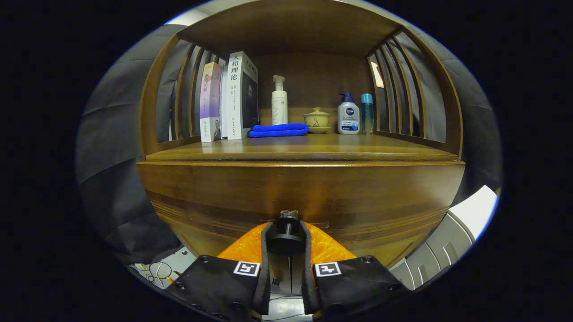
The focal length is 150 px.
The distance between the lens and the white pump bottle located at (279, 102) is 351 mm.
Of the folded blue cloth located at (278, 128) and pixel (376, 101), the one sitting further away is pixel (376, 101).
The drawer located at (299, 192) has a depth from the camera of 145 mm.
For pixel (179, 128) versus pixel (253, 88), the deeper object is pixel (253, 88).
